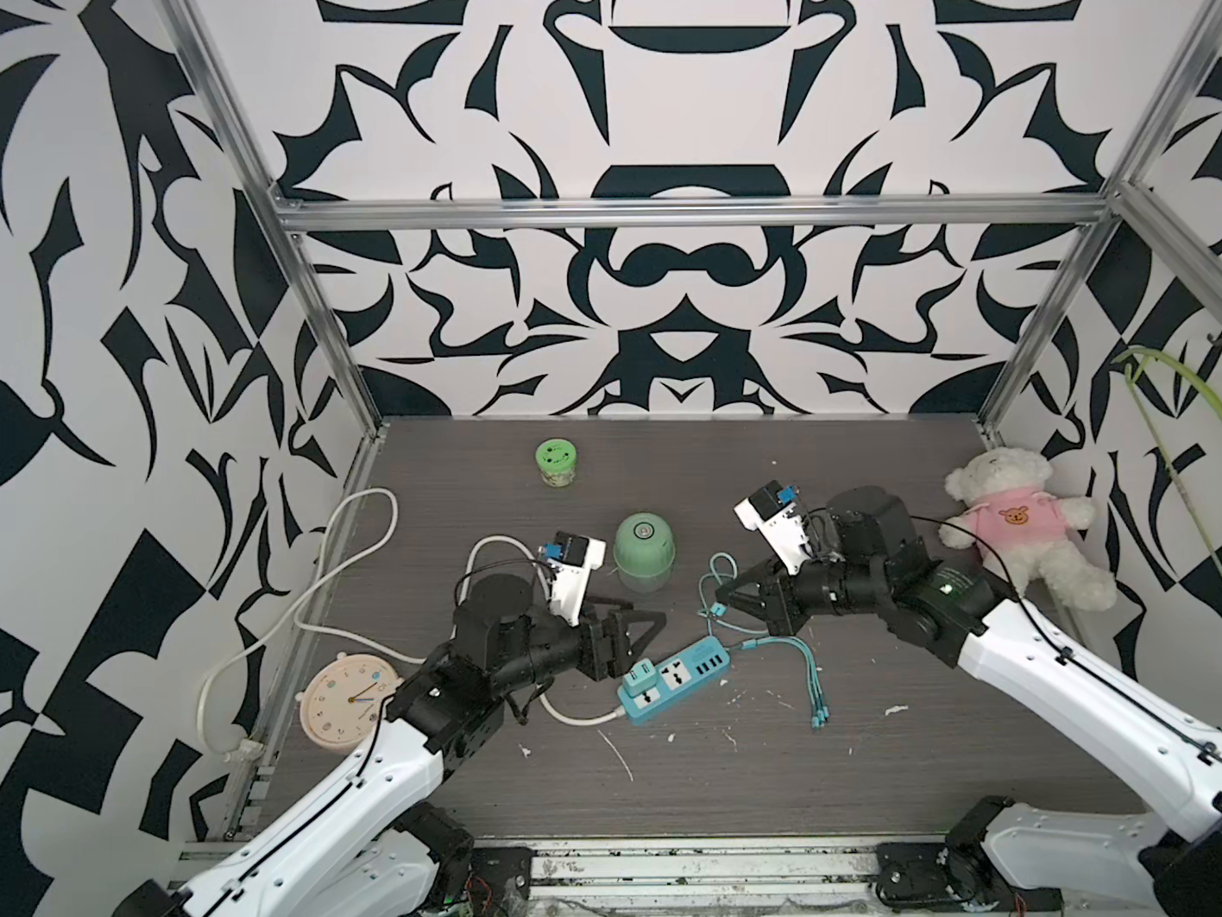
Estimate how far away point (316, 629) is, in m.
0.965
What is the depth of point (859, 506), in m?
0.574
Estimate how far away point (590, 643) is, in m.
0.648
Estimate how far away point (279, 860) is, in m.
0.447
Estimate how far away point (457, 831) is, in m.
0.672
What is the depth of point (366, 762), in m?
0.509
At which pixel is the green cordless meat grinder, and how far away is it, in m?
(645, 550), 0.924 m
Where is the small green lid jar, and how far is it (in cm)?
(555, 457), 109.8 cm
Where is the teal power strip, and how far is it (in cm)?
(696, 663), 89.4 cm
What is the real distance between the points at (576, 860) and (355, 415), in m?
0.859
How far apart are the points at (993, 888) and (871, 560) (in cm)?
38.0
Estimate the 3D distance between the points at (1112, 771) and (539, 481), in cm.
85.9
